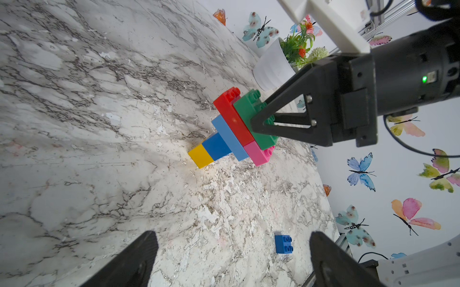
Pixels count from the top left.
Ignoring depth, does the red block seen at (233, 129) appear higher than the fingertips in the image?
yes
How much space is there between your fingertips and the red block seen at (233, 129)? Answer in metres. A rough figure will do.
0.11
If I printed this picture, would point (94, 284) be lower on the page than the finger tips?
yes
